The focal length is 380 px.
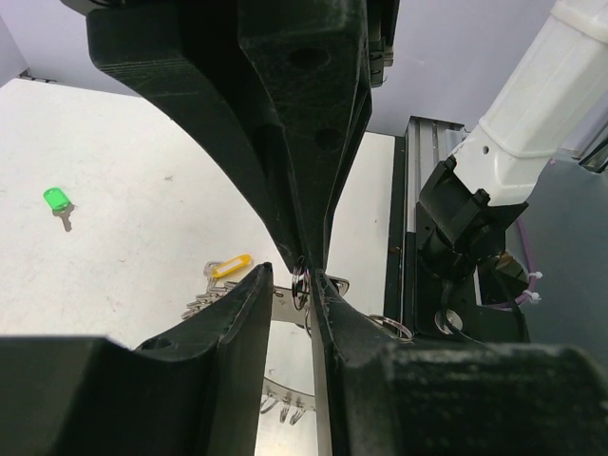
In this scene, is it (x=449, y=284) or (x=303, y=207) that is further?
(x=449, y=284)

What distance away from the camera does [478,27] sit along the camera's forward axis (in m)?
0.522

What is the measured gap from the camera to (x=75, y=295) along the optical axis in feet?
1.351

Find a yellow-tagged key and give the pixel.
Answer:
[231,266]

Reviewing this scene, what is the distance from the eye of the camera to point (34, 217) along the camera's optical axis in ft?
1.568

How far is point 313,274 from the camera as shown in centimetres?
13.3

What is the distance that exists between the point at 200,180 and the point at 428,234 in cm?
32.2

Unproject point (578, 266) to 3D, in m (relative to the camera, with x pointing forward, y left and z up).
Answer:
(0.473, -0.354, -0.044)

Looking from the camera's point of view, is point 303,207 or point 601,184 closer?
point 303,207

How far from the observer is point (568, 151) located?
61.1 centimetres

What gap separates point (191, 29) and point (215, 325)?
0.063 meters

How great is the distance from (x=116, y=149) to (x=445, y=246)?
0.490 metres

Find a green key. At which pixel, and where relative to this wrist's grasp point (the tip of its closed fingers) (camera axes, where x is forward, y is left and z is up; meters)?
(57, 199), offset (0.344, 0.321, 0.061)

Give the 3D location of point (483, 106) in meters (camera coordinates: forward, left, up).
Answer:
(0.611, -0.298, 0.207)

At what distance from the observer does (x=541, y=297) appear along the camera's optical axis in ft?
1.449

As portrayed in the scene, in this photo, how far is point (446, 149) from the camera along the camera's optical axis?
1.988 ft

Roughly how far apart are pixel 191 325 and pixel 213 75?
0.057m

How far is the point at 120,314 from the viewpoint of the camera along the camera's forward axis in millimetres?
401

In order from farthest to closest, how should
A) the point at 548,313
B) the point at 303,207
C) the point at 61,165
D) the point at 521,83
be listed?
1. the point at 61,165
2. the point at 548,313
3. the point at 521,83
4. the point at 303,207
